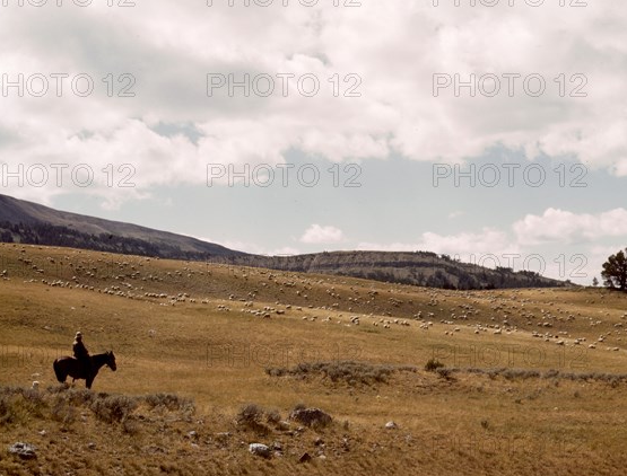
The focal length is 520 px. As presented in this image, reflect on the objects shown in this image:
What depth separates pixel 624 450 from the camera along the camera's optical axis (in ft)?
87.2

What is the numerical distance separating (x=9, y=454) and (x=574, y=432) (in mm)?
26917

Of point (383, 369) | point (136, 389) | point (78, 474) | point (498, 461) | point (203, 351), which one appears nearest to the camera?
point (78, 474)

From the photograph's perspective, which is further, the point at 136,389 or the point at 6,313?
the point at 6,313

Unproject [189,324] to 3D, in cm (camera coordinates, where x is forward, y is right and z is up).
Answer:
(5344, -1284, -896)

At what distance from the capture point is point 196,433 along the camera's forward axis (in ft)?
68.9

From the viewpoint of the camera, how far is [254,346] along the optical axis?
48.7m

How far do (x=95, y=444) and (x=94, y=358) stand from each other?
42.2 ft

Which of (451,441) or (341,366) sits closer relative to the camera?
(451,441)

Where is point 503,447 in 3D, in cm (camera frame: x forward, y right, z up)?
(2545, 939, -1038)

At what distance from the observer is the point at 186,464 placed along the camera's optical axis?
18.7 m

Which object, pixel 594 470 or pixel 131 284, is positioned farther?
pixel 131 284

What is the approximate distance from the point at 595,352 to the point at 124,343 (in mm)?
50305

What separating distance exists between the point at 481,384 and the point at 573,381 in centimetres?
744

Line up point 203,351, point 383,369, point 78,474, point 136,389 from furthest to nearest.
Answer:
1. point 203,351
2. point 383,369
3. point 136,389
4. point 78,474

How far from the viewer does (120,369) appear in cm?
3670

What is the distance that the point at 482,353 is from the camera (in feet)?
172

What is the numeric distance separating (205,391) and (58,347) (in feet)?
57.5

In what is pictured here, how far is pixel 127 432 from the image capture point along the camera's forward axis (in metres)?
19.7

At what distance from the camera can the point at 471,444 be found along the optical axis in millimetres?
25014

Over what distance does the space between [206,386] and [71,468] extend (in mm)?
16572

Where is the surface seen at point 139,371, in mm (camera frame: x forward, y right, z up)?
(36403, -12234, -9436)

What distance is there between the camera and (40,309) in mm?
49732
